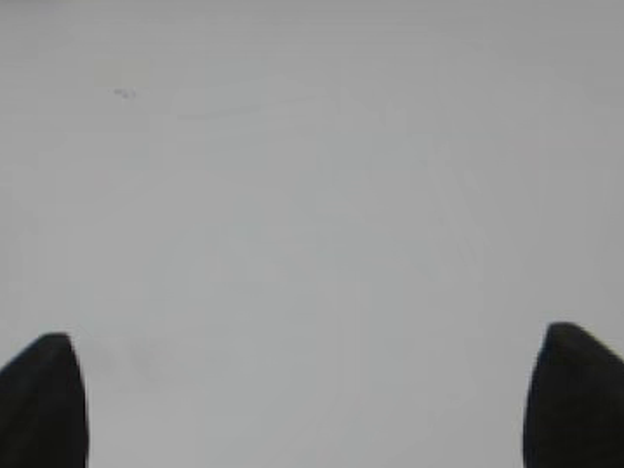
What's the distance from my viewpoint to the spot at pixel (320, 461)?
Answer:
about 32.6 cm
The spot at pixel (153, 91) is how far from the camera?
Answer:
about 44.8 cm
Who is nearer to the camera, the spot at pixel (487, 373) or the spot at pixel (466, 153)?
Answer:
the spot at pixel (487, 373)
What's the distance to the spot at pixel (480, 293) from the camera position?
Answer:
about 37.0 cm
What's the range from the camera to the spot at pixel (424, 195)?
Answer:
about 40.3 cm
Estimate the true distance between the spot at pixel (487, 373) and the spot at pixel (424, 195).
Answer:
about 9.5 cm
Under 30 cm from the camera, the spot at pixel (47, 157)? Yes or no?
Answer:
no
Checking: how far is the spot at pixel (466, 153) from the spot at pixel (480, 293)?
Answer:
about 8.1 cm
